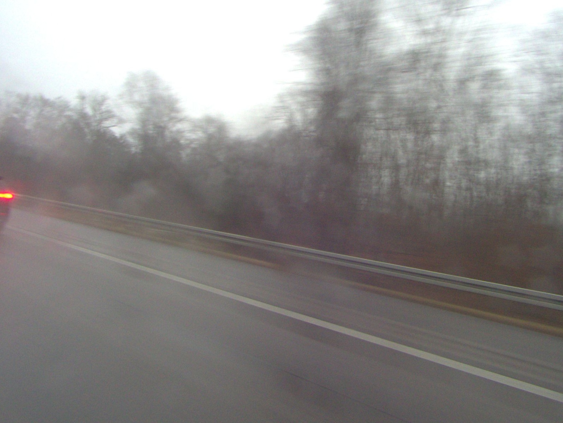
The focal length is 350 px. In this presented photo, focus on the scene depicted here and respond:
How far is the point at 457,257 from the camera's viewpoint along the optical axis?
20.0m

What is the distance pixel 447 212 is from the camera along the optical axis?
2301 centimetres

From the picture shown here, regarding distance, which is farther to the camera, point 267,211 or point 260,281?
point 267,211

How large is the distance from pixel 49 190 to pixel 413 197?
19.1 metres

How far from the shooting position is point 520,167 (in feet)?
85.4

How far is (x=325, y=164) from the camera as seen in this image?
85.9 ft

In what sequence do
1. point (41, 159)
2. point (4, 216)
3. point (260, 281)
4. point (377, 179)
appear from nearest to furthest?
point (260, 281), point (4, 216), point (41, 159), point (377, 179)

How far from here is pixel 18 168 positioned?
29.4 feet

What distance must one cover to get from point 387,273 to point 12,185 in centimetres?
969

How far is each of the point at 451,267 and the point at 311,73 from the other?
68.5ft

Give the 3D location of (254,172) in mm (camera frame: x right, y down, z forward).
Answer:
(-1993, -2803, 26372)

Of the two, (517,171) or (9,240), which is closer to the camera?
(9,240)

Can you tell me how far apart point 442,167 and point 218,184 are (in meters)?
17.2

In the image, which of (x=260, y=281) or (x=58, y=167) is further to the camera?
(x=58, y=167)

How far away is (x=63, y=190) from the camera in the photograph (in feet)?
31.8

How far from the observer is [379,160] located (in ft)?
77.0

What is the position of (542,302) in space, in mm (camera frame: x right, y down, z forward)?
(5629, 1887, 7157)

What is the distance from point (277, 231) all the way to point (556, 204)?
19.3 meters

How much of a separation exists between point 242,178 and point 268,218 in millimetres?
3662

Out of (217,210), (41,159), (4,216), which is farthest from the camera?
(217,210)

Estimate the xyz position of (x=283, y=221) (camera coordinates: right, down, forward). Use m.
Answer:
(0.16, 0.79, 27.65)

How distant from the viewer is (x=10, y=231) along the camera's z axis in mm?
9017

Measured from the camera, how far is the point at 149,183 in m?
50.0
